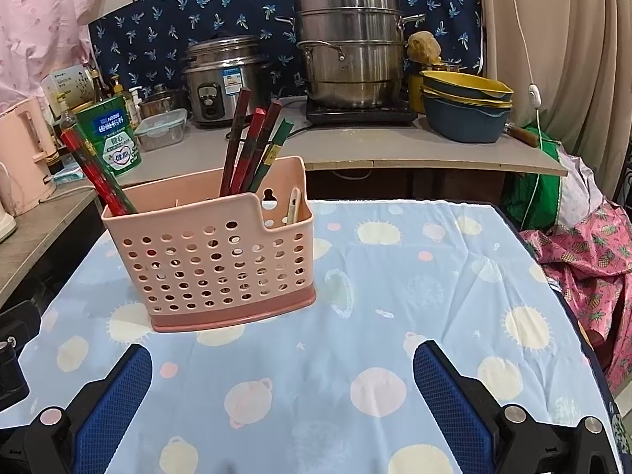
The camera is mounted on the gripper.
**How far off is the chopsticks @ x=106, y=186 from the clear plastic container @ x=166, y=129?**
approximately 600 millimeters

